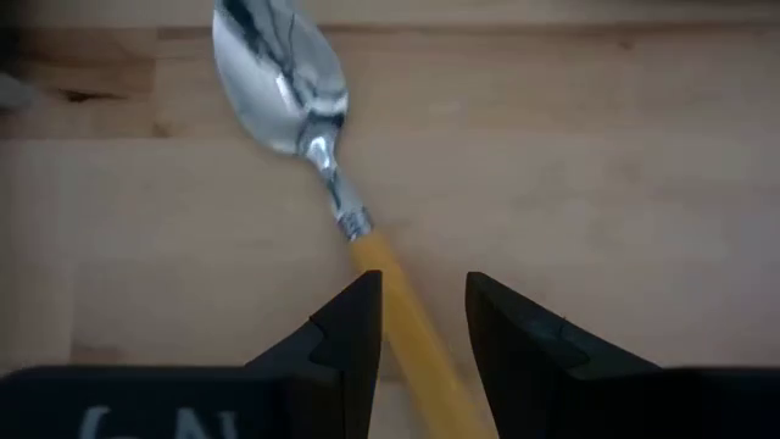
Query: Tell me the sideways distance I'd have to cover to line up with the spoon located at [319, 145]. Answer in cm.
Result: Something like 3.8cm to the left.
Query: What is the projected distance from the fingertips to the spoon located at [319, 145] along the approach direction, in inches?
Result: Roughly 2.1in.
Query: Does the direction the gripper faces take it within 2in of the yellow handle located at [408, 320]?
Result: Yes.
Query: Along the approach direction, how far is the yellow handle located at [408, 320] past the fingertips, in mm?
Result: About 16mm, forward only.
